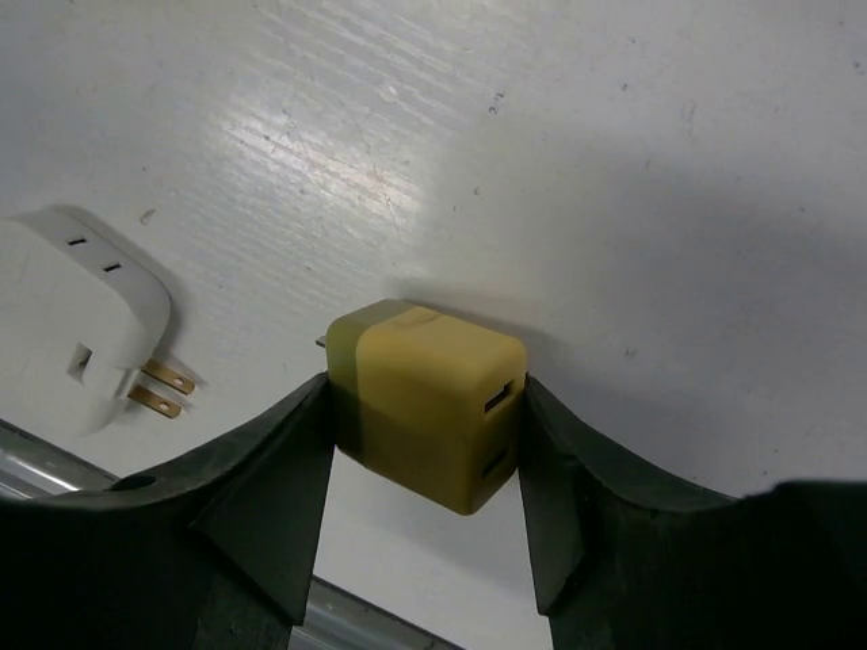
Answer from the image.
Question: Tell me the distance between the camera and the white plug at (86, 312). Tell me briefly.
Answer: 16 cm from the camera.

Question: In the real world, how wide is the yellow plug at (426, 382)? Tell me briefly.
Answer: About 5 cm, judging by the image.

